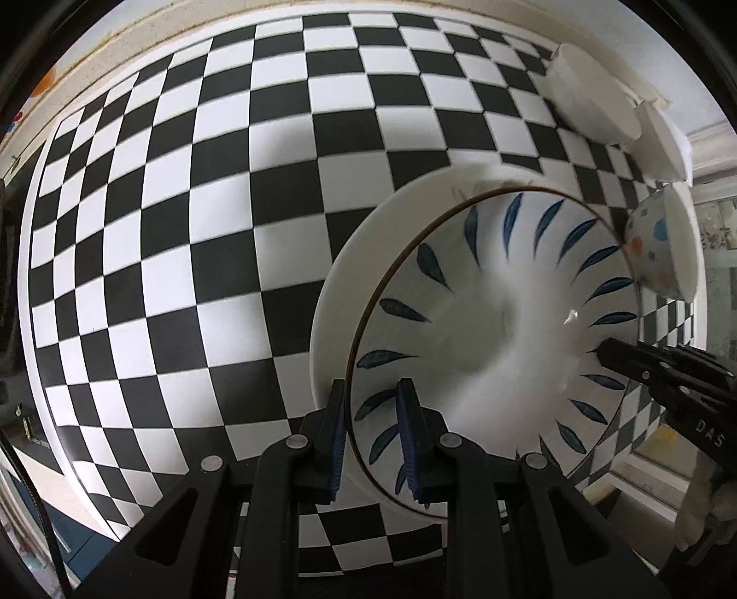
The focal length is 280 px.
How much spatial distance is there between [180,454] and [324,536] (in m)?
0.120

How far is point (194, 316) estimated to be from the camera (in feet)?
0.459

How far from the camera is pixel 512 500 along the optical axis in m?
0.061

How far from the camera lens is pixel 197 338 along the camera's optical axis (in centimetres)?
14.1

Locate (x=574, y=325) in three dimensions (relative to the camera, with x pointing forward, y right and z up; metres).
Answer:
(0.150, 0.133, -0.006)

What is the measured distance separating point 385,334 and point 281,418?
83 millimetres

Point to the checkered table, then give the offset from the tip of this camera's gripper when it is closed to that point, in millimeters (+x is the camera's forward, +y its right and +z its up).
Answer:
(184, 230), offset (5, -115, 87)

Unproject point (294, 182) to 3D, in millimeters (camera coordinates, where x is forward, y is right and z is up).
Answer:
(145, -46, 78)

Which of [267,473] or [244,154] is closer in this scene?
[267,473]

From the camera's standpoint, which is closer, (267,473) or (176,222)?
(267,473)

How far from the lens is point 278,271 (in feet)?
0.480

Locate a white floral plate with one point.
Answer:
(340, 294)

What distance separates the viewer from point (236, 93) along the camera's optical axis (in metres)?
0.133

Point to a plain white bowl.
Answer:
[594, 101]

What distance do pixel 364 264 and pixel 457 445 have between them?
0.075 m

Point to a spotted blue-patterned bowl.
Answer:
[663, 249]

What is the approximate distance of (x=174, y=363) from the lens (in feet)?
0.454

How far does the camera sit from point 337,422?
3.51 inches

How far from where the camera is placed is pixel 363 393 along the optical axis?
0.393 ft

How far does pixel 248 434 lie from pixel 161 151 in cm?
20.2
